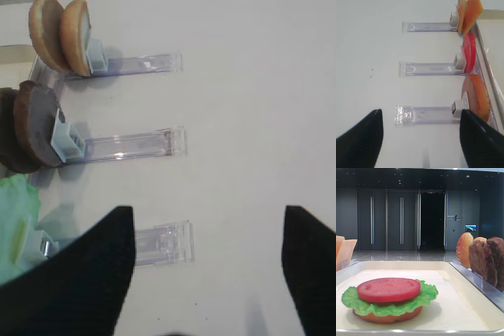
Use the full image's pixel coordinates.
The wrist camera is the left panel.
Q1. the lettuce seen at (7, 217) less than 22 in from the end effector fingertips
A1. Yes.

